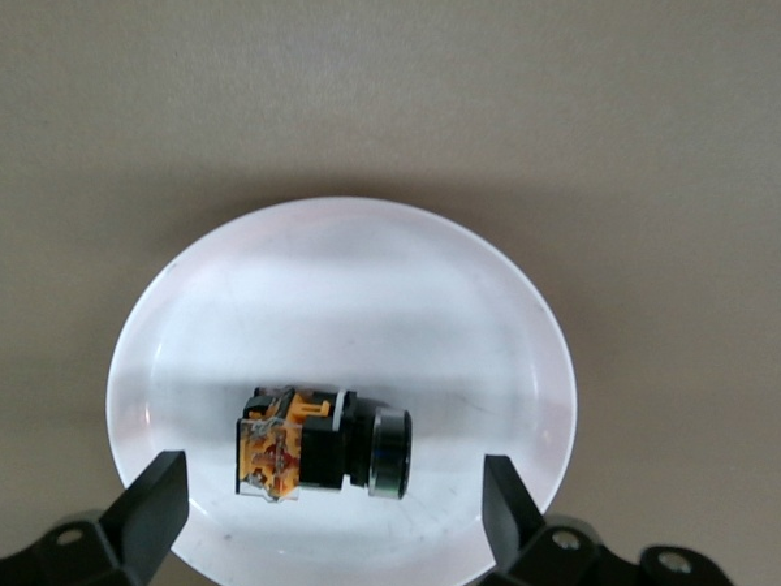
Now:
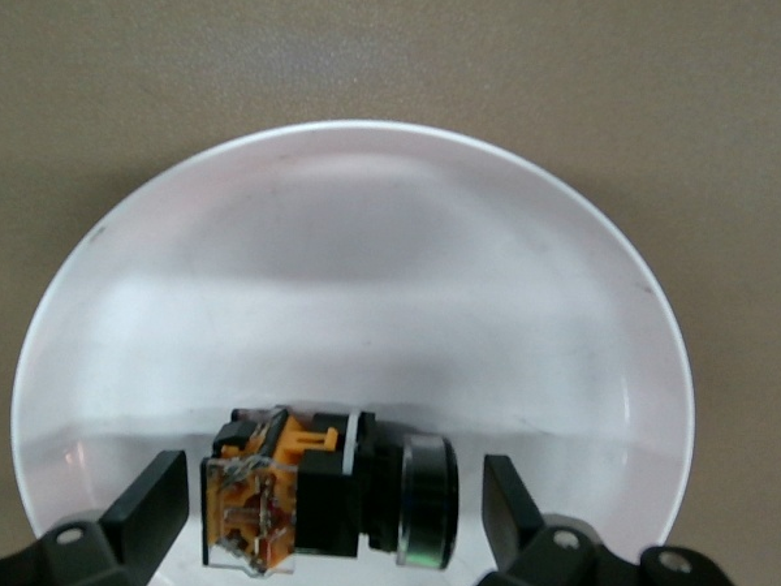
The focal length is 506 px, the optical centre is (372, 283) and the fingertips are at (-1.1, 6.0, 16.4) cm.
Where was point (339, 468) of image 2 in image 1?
[330, 427]
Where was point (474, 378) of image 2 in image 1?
[426, 367]
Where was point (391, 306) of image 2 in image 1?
[368, 316]
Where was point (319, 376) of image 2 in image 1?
[317, 364]
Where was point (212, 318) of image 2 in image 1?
[242, 322]
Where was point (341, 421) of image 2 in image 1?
[332, 397]
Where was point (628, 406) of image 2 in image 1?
[535, 385]
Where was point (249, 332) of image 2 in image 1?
[268, 332]
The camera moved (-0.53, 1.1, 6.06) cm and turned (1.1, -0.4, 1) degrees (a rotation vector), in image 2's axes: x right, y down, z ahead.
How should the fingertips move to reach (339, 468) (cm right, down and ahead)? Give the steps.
Same point in image 1: (330, 427)
Lens distortion: small
Corrected for the turn = (330, 427) rotated by (-1.1, 0.4, -1) degrees = (336, 438)
Disparity in y = 438 - 468 = -30 px
Pixels from centre = 438 - 283 = 155 px
Depth = (focal length * move down - pixels from centre * move ahead) / disparity = (506 * 1.1 - 155 * 6.06) / (-30) = (556.6 - 939.3) / (-30) = -382.7 / (-30) = 12.8 cm
Right of the camera = (x - centre x) * depth / focal length = (339 - 372) * 12.8 / 506 = -0.8 cm
Down from the camera = (y - centre y) * depth / focal length = (468 - 283) * 12.8 / 506 = 4.7 cm
From the fingertips = (right, down, depth) - fingertips = (-0.8, 4.7, 12.8) - (-1.1, 6.0, 16.4) = (0.3, -1.3, -3.6) cm
Between the fingers? maybe
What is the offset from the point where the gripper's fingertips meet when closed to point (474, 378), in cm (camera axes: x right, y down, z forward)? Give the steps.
Same point in image 1: (426, 367)
Lens distortion: small
Corrected for the turn = (426, 367) rotated by (-1.1, 0.4, -1) degrees = (431, 376)
Disparity in x = 431 - 474 = -43 px
Pixels from centre = 431 - 372 = 59 px
Depth = (focal length * move right - pixels from centre * move ahead) / disparity = (506 * (-0.53) - 59 * 6.06) / (-43) = (-268.18 - 357.54) / (-43) = -625.72 / (-43) = 14.6 cm
Right of the camera = (x - centre x) * depth / focal length = (474 - 372) * 14.6 / 506 = 2.9 cm
Down from the camera = (y - centre y) * depth / focal length = (378 - 283) * 14.6 / 506 = 2.7 cm
From the fingertips = (right, down, depth) - fingertips = (2.9, 2.7, 14.6) - (-1.1, 6.0, 16.4) = (4.0, -3.3, -1.8) cm
Between the fingers? no
